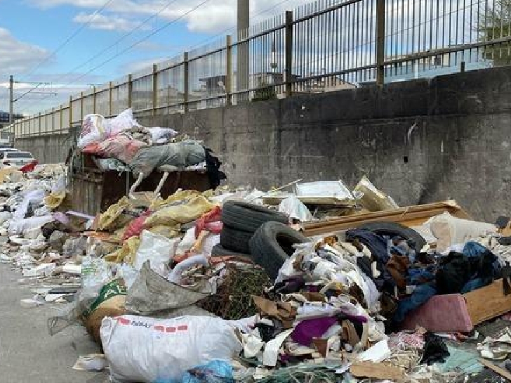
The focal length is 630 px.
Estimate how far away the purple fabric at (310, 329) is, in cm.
410.9
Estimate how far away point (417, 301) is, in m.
4.508
